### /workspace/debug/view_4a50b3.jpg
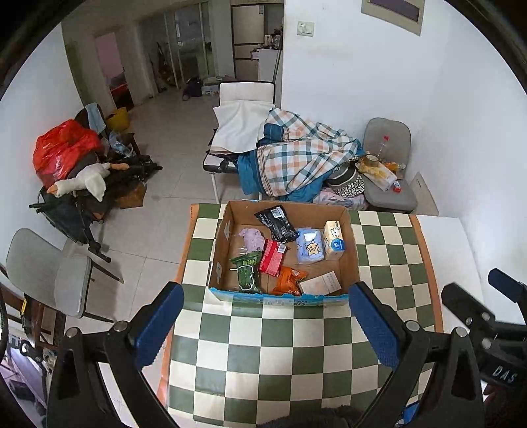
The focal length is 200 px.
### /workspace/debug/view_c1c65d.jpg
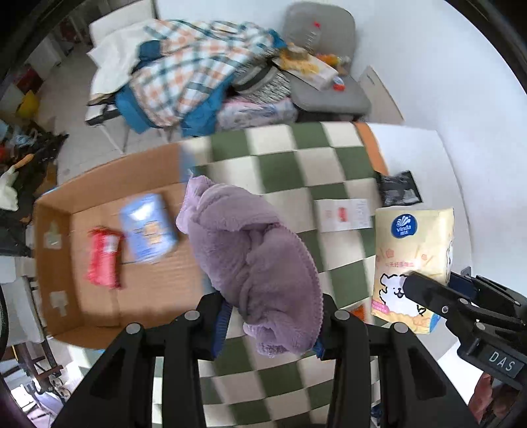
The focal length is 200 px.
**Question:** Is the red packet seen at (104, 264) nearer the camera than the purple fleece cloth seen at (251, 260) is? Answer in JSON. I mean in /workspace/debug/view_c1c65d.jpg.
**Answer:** {"answer": false}

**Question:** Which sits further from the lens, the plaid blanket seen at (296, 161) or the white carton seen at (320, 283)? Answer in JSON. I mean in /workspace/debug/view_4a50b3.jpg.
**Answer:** {"answer": "plaid blanket"}

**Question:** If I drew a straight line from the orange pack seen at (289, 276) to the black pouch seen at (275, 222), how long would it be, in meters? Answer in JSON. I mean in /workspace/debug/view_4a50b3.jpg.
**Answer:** {"answer_m": 0.153}

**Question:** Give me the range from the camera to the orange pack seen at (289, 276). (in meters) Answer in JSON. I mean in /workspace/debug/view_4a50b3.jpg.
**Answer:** {"answer_m": 0.466}

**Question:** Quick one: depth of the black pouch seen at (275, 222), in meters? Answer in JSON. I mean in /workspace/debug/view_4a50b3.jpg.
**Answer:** {"answer_m": 0.547}

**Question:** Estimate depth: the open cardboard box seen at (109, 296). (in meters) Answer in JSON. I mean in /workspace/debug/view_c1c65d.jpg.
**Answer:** {"answer_m": 0.264}

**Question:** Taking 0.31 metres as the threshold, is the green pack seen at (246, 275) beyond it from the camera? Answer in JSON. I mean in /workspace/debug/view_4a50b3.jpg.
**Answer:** {"answer": true}

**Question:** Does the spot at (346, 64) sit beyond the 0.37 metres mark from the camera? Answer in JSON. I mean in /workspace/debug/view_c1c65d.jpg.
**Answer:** {"answer": true}

